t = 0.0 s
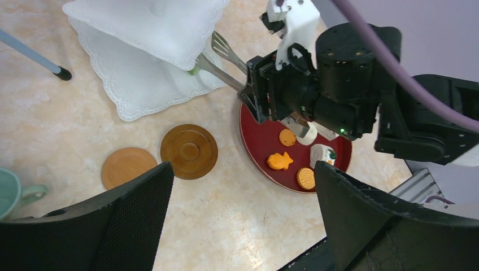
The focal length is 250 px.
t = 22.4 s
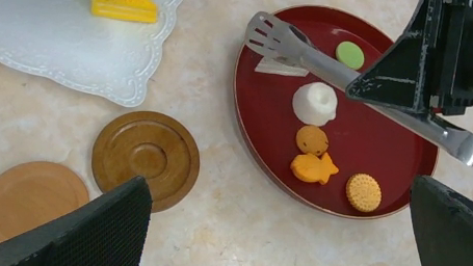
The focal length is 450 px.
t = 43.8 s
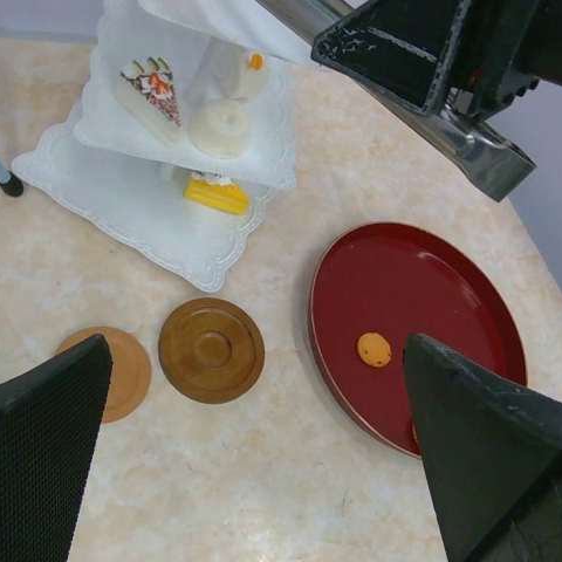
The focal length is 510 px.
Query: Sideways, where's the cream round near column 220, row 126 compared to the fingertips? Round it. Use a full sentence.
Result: Lining my fingers up with the cream round near column 220, row 126 takes a sideways move of 3 cm to the left.
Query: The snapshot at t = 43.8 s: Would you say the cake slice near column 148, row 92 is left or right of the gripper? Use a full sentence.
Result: Compared with the jaws, the cake slice near column 148, row 92 is off to the left.
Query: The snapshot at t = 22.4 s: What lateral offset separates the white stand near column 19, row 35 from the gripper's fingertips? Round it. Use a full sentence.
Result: Measured left/right from the fingertips, the white stand near column 19, row 35 sits 27 cm to the left.
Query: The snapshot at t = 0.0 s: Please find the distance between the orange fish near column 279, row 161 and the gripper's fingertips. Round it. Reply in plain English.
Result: Distance from the fingertips to the orange fish near column 279, row 161: 38 cm.
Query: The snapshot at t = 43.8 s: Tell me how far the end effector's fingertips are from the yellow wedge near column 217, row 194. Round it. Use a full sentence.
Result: Distance from the claw tips to the yellow wedge near column 217, row 194 is estimated at 45 cm.
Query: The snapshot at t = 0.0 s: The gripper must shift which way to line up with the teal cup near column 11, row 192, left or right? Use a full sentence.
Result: To bring the tool in line with the teal cup near column 11, row 192, nudge it left.
